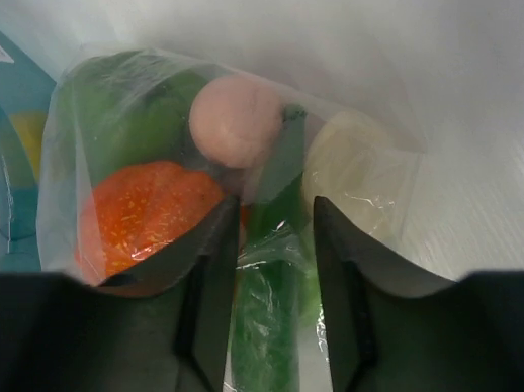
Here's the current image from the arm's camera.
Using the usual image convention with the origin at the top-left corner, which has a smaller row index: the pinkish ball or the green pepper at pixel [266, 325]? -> The pinkish ball
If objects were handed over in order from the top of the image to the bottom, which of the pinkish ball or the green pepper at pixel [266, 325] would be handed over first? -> The pinkish ball
